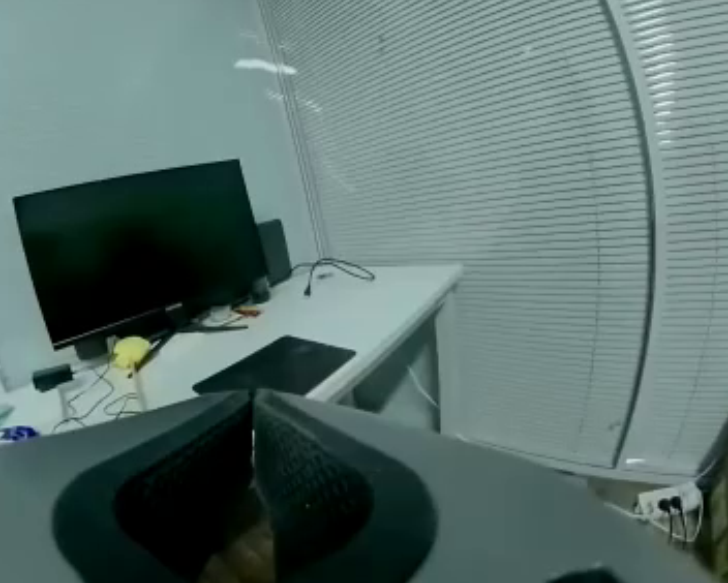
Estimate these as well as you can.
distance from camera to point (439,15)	29.9 inches.
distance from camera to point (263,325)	31.0 inches.
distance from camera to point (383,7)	32.2 inches.
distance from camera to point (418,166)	39.7 inches.
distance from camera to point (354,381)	22.6 inches.
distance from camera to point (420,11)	30.6 inches.
